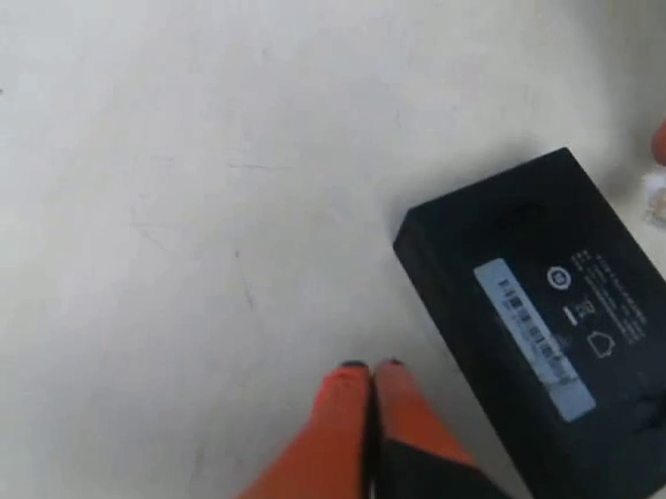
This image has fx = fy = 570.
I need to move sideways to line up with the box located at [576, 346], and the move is 1.9 inches right.
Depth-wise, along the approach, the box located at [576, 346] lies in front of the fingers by 0.6 inches.
